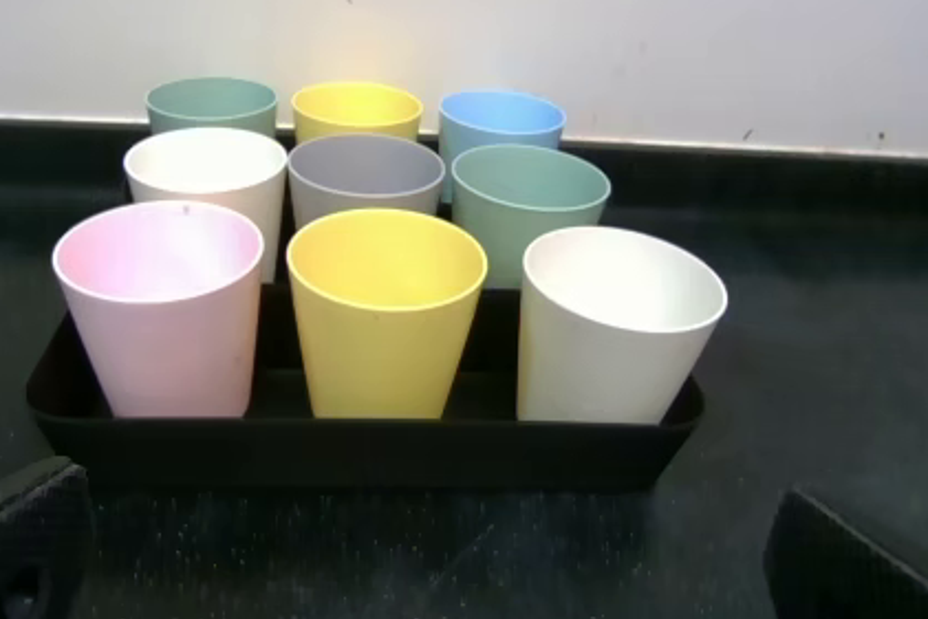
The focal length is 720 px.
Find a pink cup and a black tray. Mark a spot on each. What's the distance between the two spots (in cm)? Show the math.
Pink cup: at (162, 307), depth ≈ 23.6 cm
Black tray: at (364, 448), depth ≈ 27.0 cm
Difference across the image ≈ 8.5 cm
Depth difference = 27.0 − 23.6 = 3.4 cm
Total distance = √(difference across the image² + depth difference²) = √(8.5² + 3.4²) = 9.2 cm
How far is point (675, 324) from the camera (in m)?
0.280
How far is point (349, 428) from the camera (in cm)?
26.2
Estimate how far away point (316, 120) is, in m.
0.389
